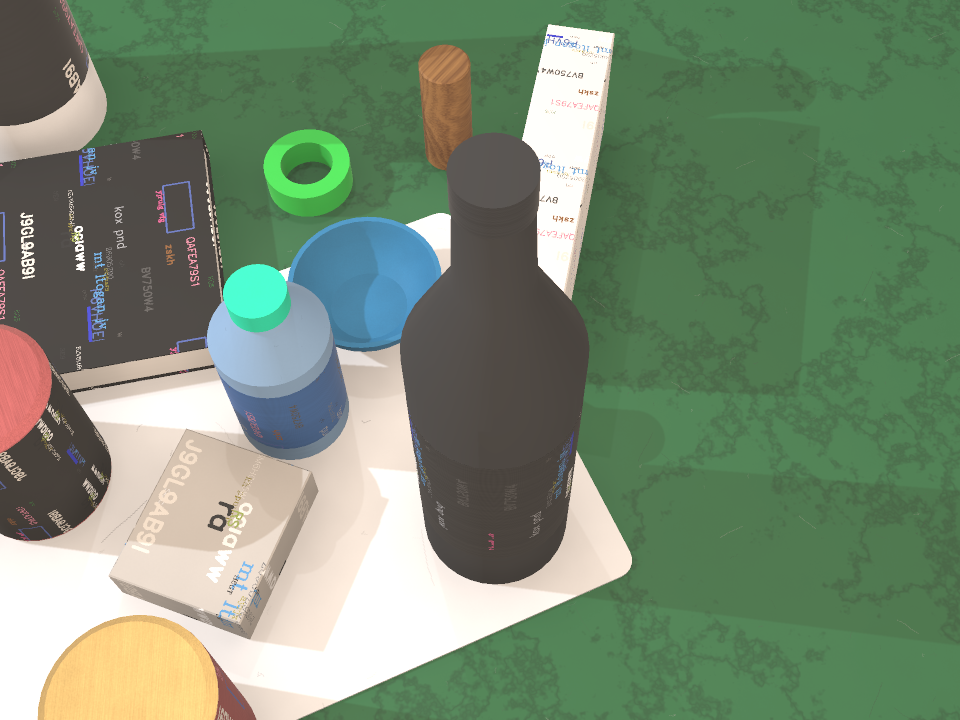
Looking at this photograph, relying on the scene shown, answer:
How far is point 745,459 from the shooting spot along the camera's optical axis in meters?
0.666

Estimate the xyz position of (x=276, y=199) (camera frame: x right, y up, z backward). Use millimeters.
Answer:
(-125, 98, -745)

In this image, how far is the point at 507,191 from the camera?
38.2 centimetres

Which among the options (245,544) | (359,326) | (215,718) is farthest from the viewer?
(359,326)

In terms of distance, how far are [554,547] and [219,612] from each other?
17.1cm

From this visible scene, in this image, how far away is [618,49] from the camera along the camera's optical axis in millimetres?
809

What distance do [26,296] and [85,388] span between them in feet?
0.206

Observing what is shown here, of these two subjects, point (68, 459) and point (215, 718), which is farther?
point (68, 459)

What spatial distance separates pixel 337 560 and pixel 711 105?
380 mm

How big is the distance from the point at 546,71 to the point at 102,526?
1.145 ft

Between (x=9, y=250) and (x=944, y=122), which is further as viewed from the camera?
(x=944, y=122)

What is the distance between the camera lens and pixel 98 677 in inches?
19.77

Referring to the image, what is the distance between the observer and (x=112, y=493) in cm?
66.0

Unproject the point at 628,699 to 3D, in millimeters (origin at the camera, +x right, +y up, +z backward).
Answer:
(74, -169, -605)

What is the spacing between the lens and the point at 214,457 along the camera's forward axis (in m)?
0.638

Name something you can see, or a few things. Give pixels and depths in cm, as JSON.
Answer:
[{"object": "bowl", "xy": [366, 278], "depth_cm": 71.9}, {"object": "box", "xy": [216, 533], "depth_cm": 61.8}]

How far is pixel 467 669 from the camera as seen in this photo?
2.012 ft

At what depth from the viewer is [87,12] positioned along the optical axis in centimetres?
83.1
